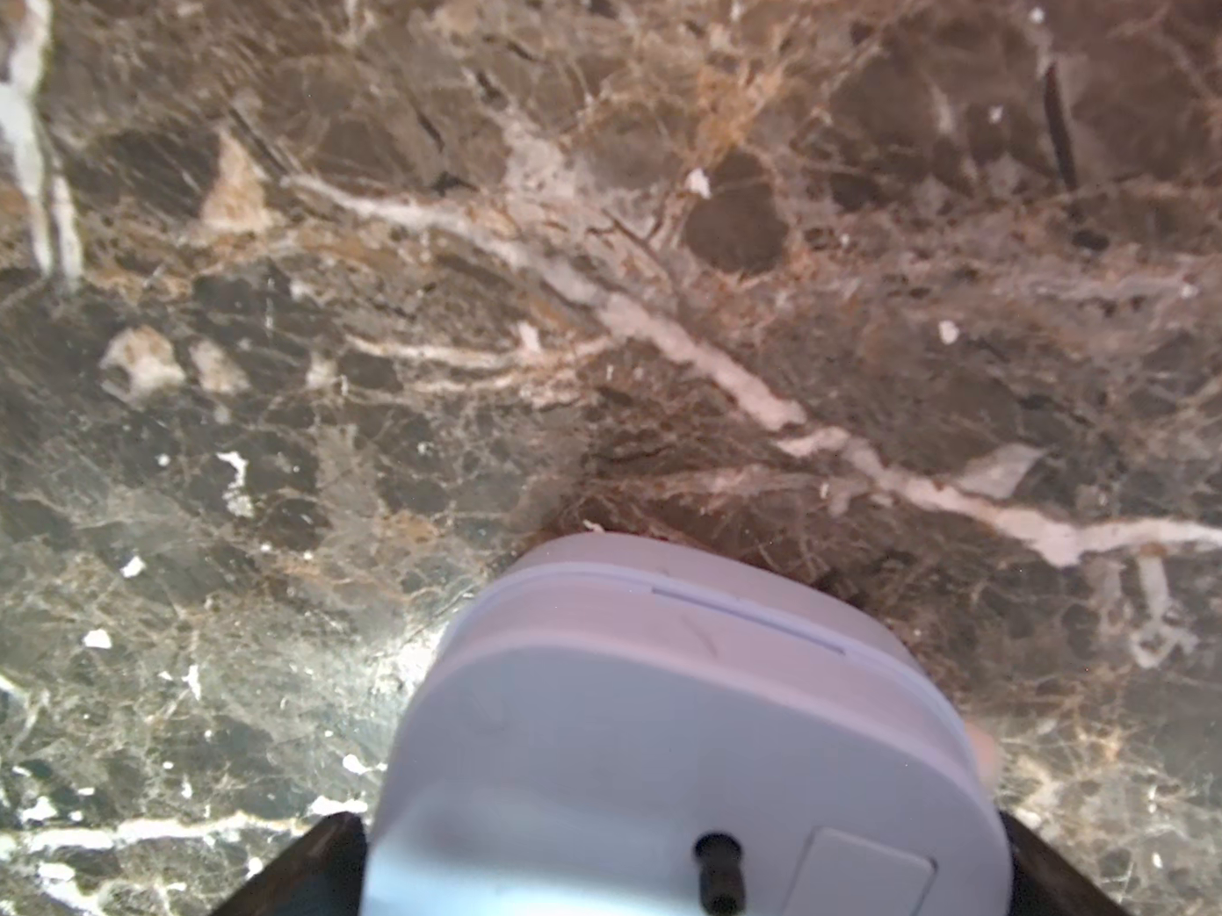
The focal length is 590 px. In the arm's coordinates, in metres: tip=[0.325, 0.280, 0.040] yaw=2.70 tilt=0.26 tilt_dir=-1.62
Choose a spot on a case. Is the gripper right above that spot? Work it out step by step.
Case: at (674, 737)
Spot straight below the gripper: (665, 840)
Offset right in the picture ≈ 0.002 m
Offset up in the picture ≈ 0.026 m
Picture right, in the arm's axes = (cos(yaw), sin(yaw)) = (cos(2.70), sin(2.70)) = (-0.904, 0.427)
Picture up, in the arm's axes = (-sin(yaw), cos(yaw)) = (-0.427, -0.904)
Move = offset right · picture right + offset up · picture up = 0.002 · (-0.904, 0.427) + 0.026 · (-0.427, -0.904) = (-0.013, -0.023) m
New position = tip + move = (0.325, 0.280) + (-0.013, -0.023) = (0.312, 0.257) m
Distance to move = √((-0.013)² + (-0.023)²) = 0.026 m
Lined up (within 0.02 m)? 0.026 ≥ 0.02, so no
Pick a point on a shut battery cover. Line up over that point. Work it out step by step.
Shut battery cover: at (858, 911)
Spot straight below the gripper: (665, 840)
Offset right in the picture ≈ 0.027 m
Offset up in the picture ≈ 0.003 m
Picture right, in the arm's axes = (cos(yaw), sin(yaw)) = (cos(2.70), sin(2.70)) = (-0.904, 0.427)
Picture up, in the arm's axes = (-sin(yaw), cos(yaw)) = (-0.427, -0.904)
Move = offset right · picture right + offset up · picture up = 0.027 · (-0.904, 0.427) + 0.003 · (-0.427, -0.904) = (-0.026, 0.009) m
New position = tip + move = (0.325, 0.280) + (-0.026, 0.009) = (0.299, 0.289) m
Distance to move = √((-0.026)² + 0.009²) = 0.028 m
Lined up before moving (within 0.02 m)? 0.028 ≥ 0.02, so no
